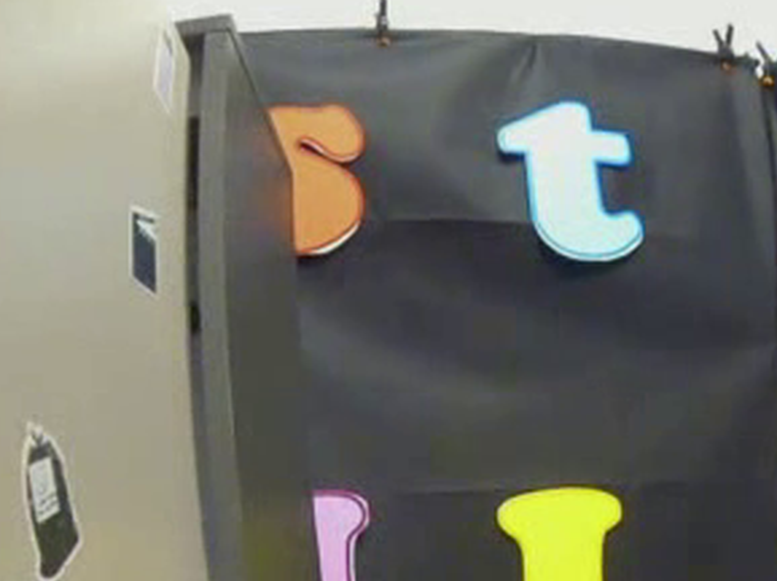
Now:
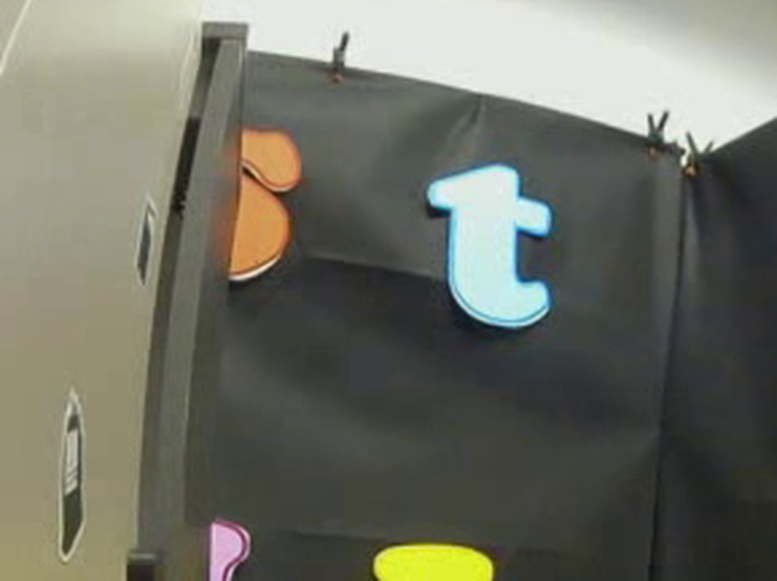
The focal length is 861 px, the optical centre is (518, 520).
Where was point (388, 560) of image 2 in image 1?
[512, 510]
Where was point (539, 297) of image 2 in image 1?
[630, 227]
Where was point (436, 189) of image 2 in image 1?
[506, 135]
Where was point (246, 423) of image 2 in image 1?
[347, 393]
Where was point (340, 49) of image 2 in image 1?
[380, 14]
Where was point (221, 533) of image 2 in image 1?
[332, 504]
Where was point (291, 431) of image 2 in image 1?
[396, 394]
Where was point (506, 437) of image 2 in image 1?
[620, 372]
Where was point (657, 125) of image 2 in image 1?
[724, 39]
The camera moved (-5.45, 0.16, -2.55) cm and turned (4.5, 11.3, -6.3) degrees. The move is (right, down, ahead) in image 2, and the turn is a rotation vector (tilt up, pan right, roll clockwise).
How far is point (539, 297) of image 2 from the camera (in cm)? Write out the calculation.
Same point in image 1: (630, 227)
Lens distortion: too large to triangulate
Depth by eye ≈ 119.7 cm
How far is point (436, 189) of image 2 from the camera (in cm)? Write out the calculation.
Same point in image 1: (506, 135)
Lens distortion: too large to triangulate
Depth by eye ≈ 113.8 cm
